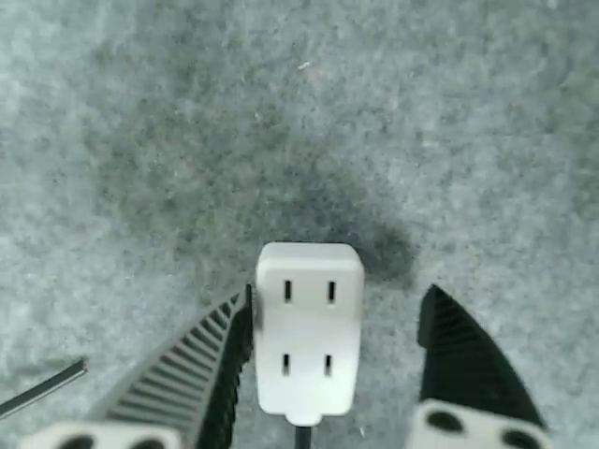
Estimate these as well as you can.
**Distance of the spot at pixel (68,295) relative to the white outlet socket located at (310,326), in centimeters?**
8.9

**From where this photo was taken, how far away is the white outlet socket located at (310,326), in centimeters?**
11.4

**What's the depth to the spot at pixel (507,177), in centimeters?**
12.3

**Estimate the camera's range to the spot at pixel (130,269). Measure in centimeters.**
14.2

